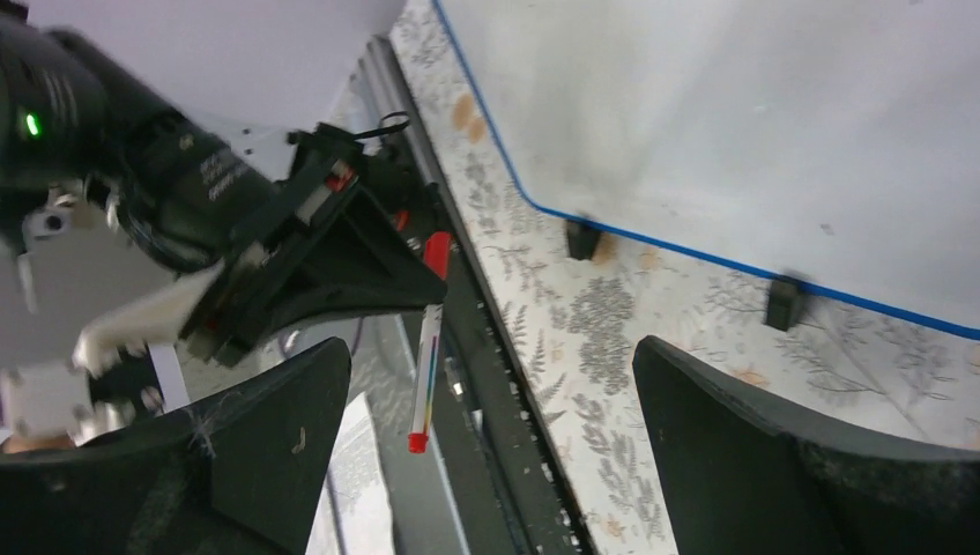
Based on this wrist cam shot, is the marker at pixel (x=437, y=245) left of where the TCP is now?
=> yes
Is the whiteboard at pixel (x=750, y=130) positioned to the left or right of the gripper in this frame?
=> right
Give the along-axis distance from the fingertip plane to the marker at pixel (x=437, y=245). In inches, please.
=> 5.6 inches
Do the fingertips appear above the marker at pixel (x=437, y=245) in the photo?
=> no
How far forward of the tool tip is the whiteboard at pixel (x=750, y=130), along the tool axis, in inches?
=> 4.1 inches
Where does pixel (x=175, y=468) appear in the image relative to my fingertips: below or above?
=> below
